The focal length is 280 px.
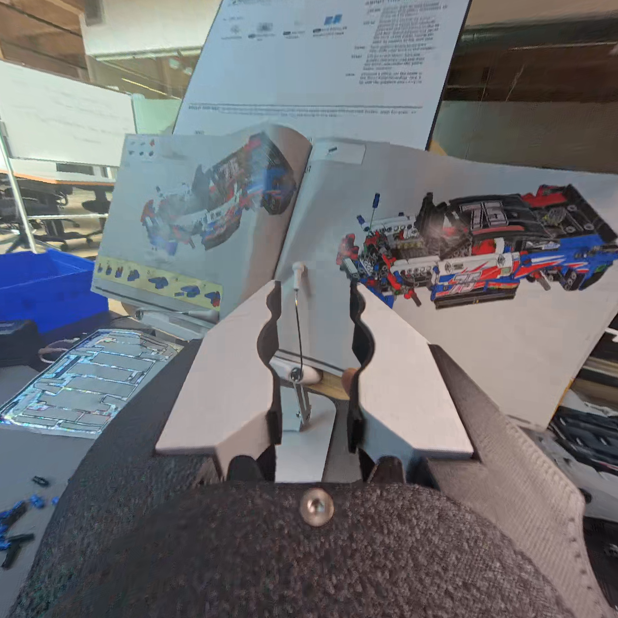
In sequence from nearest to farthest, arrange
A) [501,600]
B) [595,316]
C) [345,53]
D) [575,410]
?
[501,600]
[595,316]
[575,410]
[345,53]

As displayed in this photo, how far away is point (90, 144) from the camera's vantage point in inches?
96.60

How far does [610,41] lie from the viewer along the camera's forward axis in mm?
2514

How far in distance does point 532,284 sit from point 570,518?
0.192 metres

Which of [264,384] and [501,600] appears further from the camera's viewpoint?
[264,384]

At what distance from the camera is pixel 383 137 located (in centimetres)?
24.2

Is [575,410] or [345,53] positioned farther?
[345,53]

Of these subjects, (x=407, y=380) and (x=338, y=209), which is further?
(x=338, y=209)

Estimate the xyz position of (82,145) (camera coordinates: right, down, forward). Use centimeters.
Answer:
(-187.0, -135.0, 241.5)

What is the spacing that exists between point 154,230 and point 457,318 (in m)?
0.315

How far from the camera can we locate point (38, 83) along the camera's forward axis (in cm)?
211.9

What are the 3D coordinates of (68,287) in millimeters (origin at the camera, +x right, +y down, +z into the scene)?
(-460, -39, 560)

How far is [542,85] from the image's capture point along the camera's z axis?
3005 mm

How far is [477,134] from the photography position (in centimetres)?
291.3

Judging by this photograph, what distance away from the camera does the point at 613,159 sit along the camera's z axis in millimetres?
2510

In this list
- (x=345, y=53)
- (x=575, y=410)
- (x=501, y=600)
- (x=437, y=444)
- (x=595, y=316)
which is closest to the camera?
(x=501, y=600)

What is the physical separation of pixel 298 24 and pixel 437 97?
18.1 cm

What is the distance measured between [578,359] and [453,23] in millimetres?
294

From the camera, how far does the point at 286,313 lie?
0.812 ft

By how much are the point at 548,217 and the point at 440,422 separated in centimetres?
21.5

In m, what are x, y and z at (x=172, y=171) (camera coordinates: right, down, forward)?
(-0.148, -0.150, 0.314)

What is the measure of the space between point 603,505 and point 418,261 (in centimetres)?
25.0

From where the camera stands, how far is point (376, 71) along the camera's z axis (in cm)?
25.4
